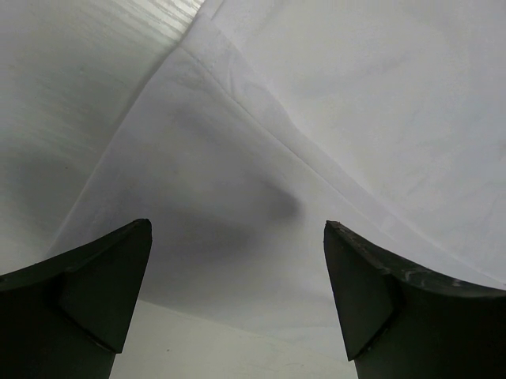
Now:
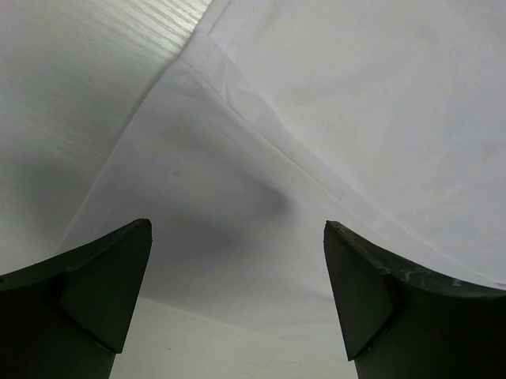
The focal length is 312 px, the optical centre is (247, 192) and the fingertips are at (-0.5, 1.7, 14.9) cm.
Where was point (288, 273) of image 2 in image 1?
[294, 275]
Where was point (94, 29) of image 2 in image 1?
[86, 12]
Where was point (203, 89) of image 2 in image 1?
[206, 80]
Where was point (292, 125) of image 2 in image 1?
[300, 120]
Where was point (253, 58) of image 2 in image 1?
[260, 47]
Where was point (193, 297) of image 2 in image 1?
[193, 299]
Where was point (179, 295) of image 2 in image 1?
[179, 298]
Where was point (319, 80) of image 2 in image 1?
[328, 72]
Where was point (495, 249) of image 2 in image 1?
[505, 251]
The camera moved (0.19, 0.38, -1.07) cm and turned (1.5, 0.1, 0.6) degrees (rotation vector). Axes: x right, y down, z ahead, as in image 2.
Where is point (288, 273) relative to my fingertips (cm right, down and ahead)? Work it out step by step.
In image 1: (294, 275)
Lens distortion: small
Corrected for the turn = (294, 275) rotated by (-1.5, -0.1, -0.6) degrees = (295, 283)
Parallax in y = 283 - 273 = 10 px
Pixels from centre = 283 - 192 = 91 px
Depth = (focal length * move down - pixels from centre * move ahead) / parallax = (312 * 0.38 - 91 * (-1.07)) / 10 = (118.56 - (-97.37)) / 10 = 215.93 / 10 = 21.6 cm
Right of the camera = (x - centre x) * depth / focal length = (288 - 247) * 21.6 / 312 = 2.8 cm
Down from the camera = (y - centre y) * depth / focal length = (273 - 192) * 21.6 / 312 = 5.6 cm
From the fingertips = (right, down, depth) - fingertips = (2.8, 5.6, 21.6) - (-0.5, 1.7, 14.9) = (3.3, 3.9, 6.7) cm
Between the fingers? no
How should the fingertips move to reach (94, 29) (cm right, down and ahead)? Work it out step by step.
In image 1: (86, 12)
Lens distortion: small
Corrected for the turn = (86, 12) rotated by (-1.5, -0.1, -0.6) degrees = (86, 24)
Parallax in x = 86 - 94 = -8 px, too small to triangulate
Depth by eye ≈ 13.8 cm
Right of the camera ≈ -6.9 cm
Down from the camera ≈ -7.3 cm
From the fingertips = (right, down, depth) - fingertips = (-6.9, -7.3, 13.8) - (-0.5, 1.7, 14.9) = (-6.4, -9.0, -1.1) cm
Between the fingers? no
